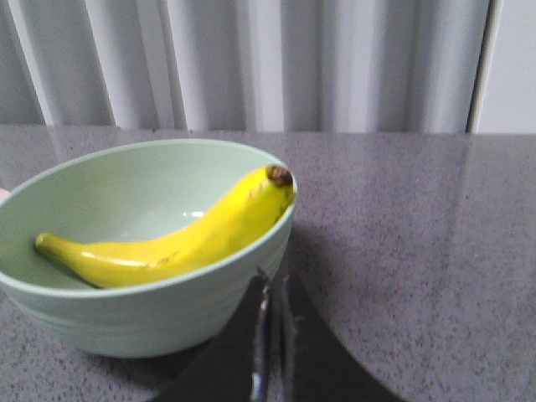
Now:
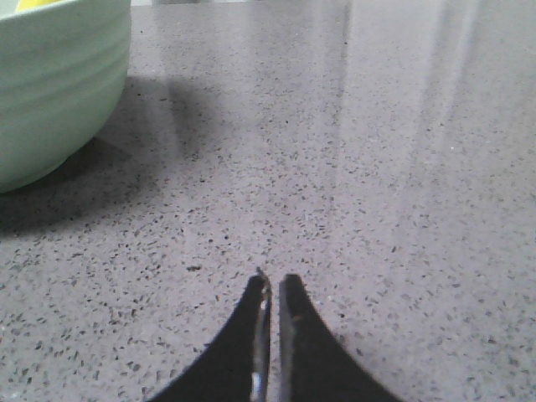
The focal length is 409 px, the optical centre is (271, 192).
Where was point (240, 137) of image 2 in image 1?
[368, 309]
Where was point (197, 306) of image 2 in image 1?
out of view
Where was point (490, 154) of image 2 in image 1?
out of view
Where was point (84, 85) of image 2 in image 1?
hidden
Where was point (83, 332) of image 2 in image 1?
out of view
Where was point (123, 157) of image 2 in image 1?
hidden
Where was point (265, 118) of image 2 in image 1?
[390, 288]
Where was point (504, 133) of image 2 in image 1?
out of view
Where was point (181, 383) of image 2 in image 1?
on the gripper
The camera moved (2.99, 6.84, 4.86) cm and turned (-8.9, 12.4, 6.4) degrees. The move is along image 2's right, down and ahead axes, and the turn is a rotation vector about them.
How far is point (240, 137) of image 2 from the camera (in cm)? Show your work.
Same point in image 1: (368, 309)
Lens distortion: small
With the camera's turn undone = (368, 309) rotated by (8.9, -12.4, -6.4) degrees = (284, 234)
Parallax in y = 234 - 137 = 97 px
Pixels from centre = 234 - 192 = 42 px
Depth = (focal length * move down - pixels from centre * move ahead) / parallax = (409 * 6.84 - 42 * 4.86) / 97 = (2797.56 - 204.12) / 97 = 2593.44 / 97 = 26.7 cm
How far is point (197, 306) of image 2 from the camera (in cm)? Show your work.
Same point in image 1: out of view, so can't triangulate
Depth by eye ≈ 16.1 cm
